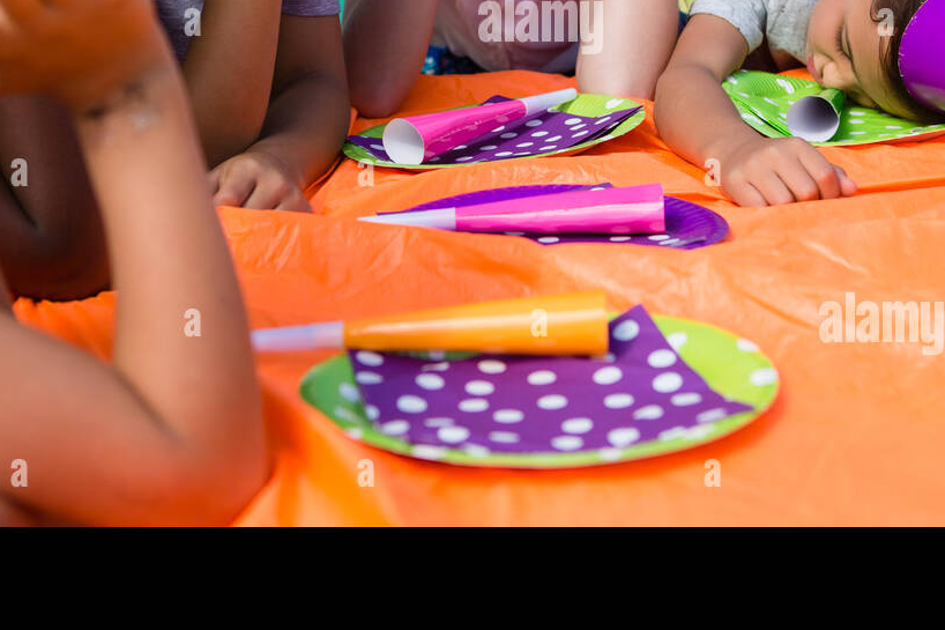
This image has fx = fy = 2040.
Estimate the physical length of the party blower near 464,328 from the picture. Use a full sentence. The longest side of the party blower near 464,328 is approximately 201 mm.
How long does the purple polka dot plate near 553,395 measure from end to end? Use a full sentence. The true length of the purple polka dot plate near 553,395, not its pixel size, is 253 mm.
How far back from the lens is the purple polka dot plate near 553,395? Use a full sentence. The distance between the lens and the purple polka dot plate near 553,395 is 1125 mm.
Now find how far the purple polka dot plate near 553,395 is from the party blower near 464,328. Use a full sentence. The party blower near 464,328 and the purple polka dot plate near 553,395 are 68 mm apart.
Hey, how wide's the party blower near 464,328? Use a full sentence. To grasp the party blower near 464,328, the gripper must open about 27 mm.
